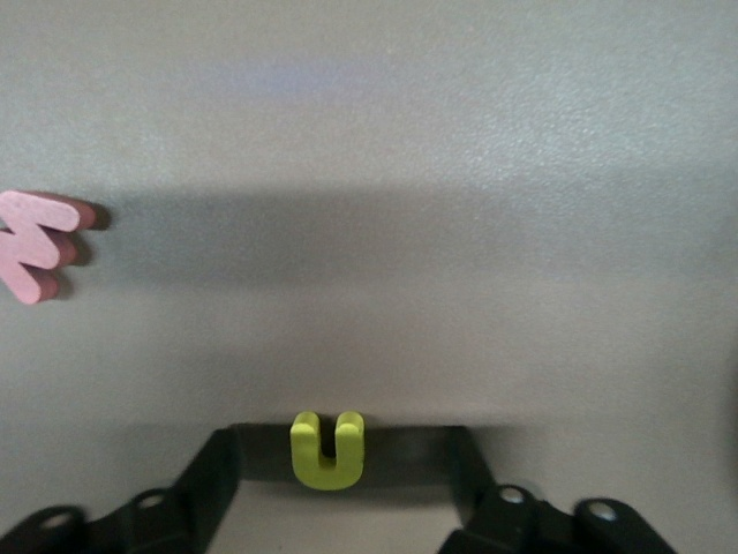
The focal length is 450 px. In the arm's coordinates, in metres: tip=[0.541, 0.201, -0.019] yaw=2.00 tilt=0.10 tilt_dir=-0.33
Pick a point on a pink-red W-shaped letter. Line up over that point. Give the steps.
Pink-red W-shaped letter: at (37, 247)
Where the gripper would land: (342, 441)
Gap right in the image ≈ -0.089 m
Gap up in the image ≈ 0.075 m
Image right, in the arm's axes = (cos(yaw), sin(yaw)) = (cos(2.00), sin(2.00)) = (-0.416, 0.909)
Image up, in the arm's axes = (-sin(yaw), cos(yaw)) = (-0.909, -0.416)
Move = gap right × image right + gap up × image up = -0.089 × (-0.416, 0.909) + 0.075 × (-0.909, -0.416) = (-0.031, -0.112) m
Target = tip + move = (0.541, 0.201) + (-0.031, -0.112) = (0.510, 0.089) m
Length of the move = √((-0.031)² + (-0.112)²) = 0.116 m
Already lined up (within 0.02 m)? 0.116 ≥ 0.02, so no
